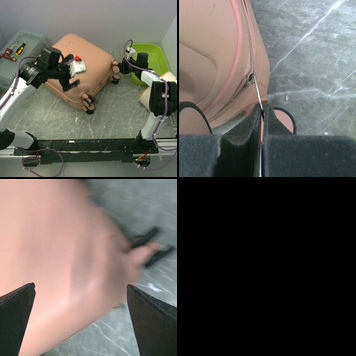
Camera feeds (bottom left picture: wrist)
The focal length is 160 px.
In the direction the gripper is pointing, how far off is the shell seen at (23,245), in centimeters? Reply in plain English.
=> Looks like 11.1 cm.
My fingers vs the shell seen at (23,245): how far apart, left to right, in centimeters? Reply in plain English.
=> Around 9.9 cm left.
